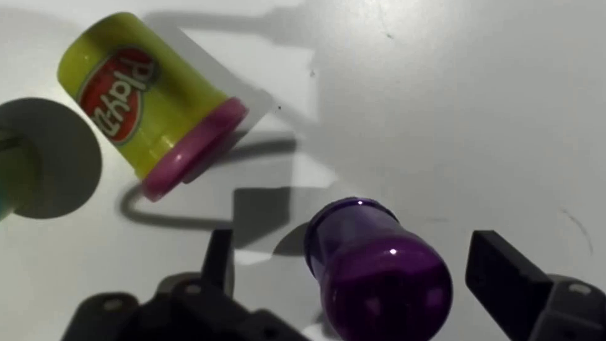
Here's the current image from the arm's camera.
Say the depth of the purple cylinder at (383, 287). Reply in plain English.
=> 14.4 centimeters or so.
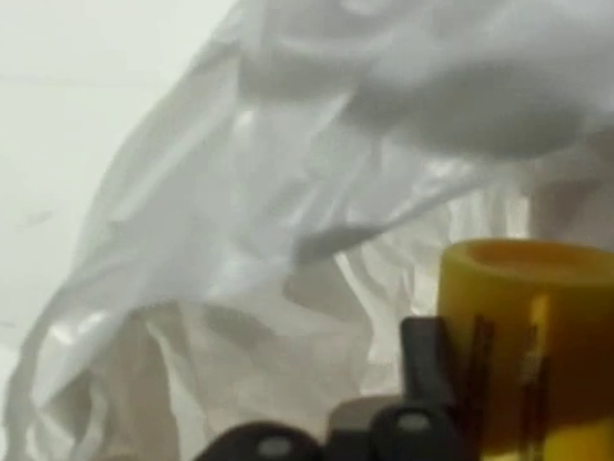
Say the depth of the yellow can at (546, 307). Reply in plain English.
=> 14.6 centimeters or so.
